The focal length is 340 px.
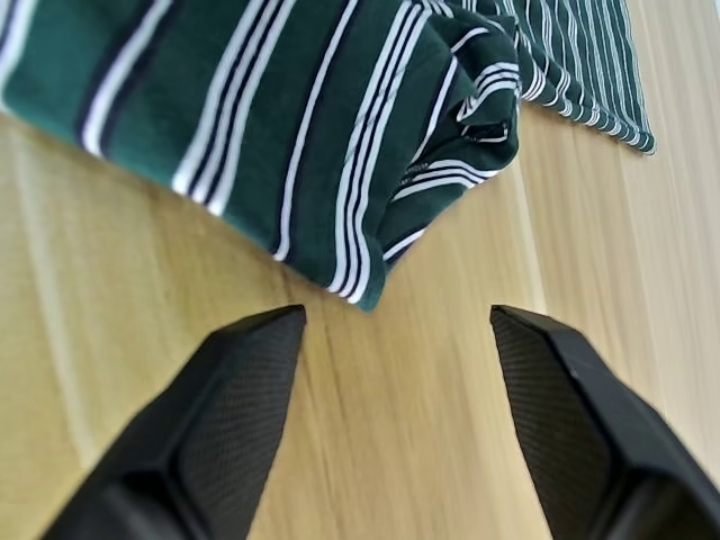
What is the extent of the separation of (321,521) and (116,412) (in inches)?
2.64

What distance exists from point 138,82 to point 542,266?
0.642 ft

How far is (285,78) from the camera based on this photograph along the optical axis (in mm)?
94

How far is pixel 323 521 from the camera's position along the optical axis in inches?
4.18

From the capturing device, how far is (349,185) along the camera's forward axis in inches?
4.29

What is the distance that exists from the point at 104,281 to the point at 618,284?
30.4 cm

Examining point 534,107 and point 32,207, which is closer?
point 32,207

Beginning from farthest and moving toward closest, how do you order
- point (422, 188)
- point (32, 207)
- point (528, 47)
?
point (528, 47)
point (422, 188)
point (32, 207)

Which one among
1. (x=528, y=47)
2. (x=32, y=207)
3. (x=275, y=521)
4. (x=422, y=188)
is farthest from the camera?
(x=528, y=47)

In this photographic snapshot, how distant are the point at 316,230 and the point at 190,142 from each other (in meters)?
0.04

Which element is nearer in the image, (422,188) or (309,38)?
(309,38)

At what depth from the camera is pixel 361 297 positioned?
11.5 cm

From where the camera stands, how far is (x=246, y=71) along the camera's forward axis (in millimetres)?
88

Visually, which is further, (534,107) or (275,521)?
(534,107)

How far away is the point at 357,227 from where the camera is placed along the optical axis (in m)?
0.11

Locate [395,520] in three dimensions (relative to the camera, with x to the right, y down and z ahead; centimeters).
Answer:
(1.0, 8.2, 12.2)

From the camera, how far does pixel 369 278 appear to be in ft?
0.38

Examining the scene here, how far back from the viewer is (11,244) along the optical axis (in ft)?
0.23

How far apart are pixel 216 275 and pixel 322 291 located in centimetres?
3.3

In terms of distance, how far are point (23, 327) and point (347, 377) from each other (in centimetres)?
8.2

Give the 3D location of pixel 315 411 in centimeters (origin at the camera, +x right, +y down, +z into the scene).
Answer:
(-1.7, 3.8, 10.8)

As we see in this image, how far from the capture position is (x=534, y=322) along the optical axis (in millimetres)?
81

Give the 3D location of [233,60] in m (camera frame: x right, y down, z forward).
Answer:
(-0.034, -0.057, 0.085)
